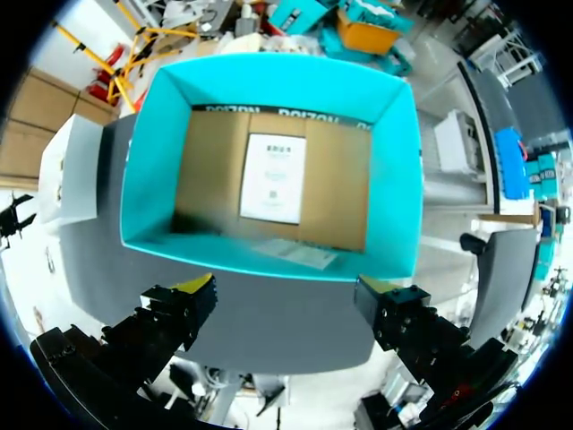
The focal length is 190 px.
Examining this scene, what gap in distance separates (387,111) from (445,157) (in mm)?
289

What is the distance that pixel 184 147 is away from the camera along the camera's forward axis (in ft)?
1.10

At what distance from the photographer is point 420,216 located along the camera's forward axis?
196 millimetres

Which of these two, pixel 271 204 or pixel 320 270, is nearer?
pixel 320 270

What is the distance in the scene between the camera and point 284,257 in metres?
0.25

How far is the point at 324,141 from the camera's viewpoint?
0.34 metres

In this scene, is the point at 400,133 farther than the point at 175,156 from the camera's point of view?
No

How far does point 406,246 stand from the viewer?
0.710 ft

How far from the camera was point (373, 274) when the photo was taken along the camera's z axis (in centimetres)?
20.5

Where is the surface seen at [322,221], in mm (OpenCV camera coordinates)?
(64, 18, 342)

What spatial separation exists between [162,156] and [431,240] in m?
0.68

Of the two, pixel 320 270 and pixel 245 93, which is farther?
pixel 245 93

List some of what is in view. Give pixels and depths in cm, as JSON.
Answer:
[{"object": "white paper sheet", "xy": [273, 177], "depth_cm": 34.3}]

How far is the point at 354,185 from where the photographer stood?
342 mm

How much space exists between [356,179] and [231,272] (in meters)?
0.30

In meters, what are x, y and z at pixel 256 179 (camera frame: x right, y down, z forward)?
(-0.057, -0.059, 0.343)

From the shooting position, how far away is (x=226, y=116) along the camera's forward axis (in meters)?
0.34

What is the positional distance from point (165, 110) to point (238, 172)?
18.5cm
